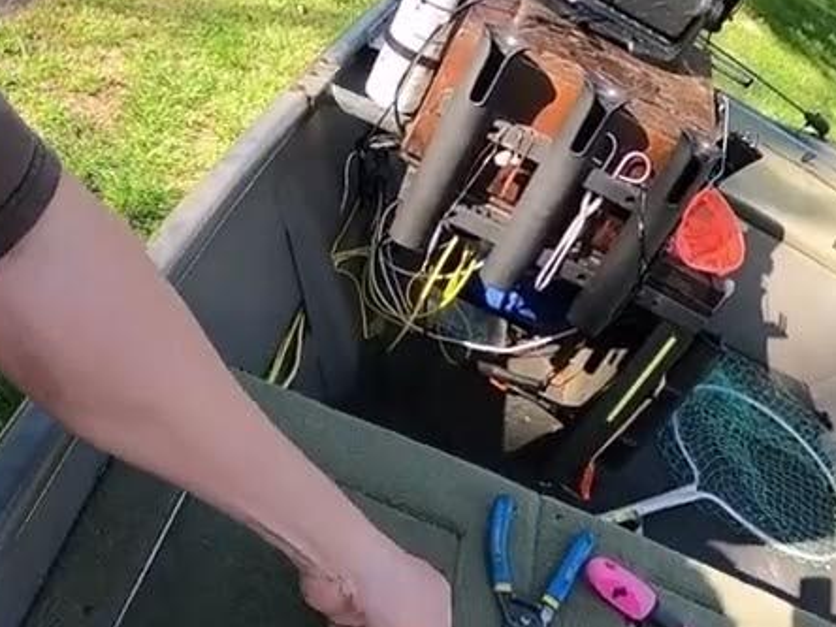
[request] Verify: width of the rod holder at (452, 144) > 0.033 m?
[reply] yes
[request] Measure longest side of the rod holder at (452, 144). I need it in meters. Number only.
[reply] 0.28
[request] Can you tell how far the rod holder at (452, 144) is from the camera (meters)? Number only.
[reply] 1.79
